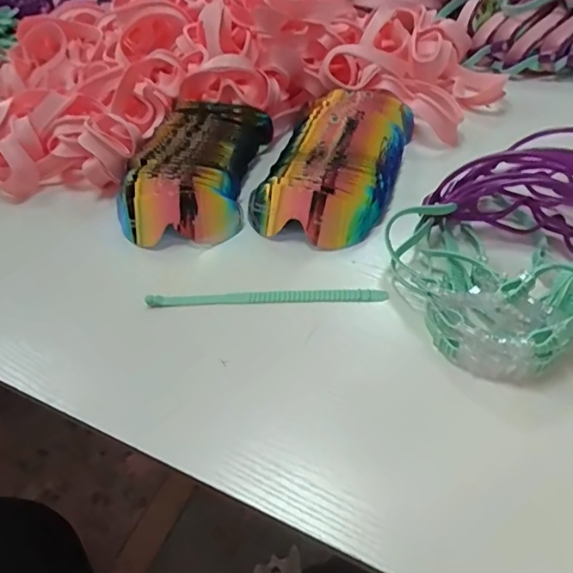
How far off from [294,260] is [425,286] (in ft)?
0.440

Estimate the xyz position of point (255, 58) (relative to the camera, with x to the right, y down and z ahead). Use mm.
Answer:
(-38, -285, 627)

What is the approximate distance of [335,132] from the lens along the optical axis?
0.542 m

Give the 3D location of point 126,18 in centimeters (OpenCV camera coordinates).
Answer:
(-23.5, -39.4, 73.5)

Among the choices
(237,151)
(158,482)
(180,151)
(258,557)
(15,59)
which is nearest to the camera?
(180,151)

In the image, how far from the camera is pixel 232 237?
0.513 metres

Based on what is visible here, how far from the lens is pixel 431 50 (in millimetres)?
664

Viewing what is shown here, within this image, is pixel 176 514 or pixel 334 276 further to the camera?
pixel 176 514

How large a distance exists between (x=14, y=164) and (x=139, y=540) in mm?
820

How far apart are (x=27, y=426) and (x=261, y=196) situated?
929mm

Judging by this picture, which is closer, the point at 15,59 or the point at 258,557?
the point at 15,59

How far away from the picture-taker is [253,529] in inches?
40.75

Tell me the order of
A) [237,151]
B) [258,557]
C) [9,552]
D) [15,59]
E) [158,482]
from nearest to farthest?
[237,151]
[9,552]
[15,59]
[258,557]
[158,482]

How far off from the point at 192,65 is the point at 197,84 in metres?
0.060

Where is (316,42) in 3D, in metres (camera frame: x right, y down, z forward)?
(0.038, -0.316, 0.648)

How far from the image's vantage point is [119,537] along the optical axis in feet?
3.500

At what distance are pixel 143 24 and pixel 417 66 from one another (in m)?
0.401

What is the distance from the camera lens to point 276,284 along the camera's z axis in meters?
0.490

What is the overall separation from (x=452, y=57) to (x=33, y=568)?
895 mm

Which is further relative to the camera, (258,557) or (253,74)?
(258,557)

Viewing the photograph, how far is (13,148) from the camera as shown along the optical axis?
0.575m

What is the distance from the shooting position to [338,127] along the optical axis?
1.798 ft

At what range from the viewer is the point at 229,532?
1039mm
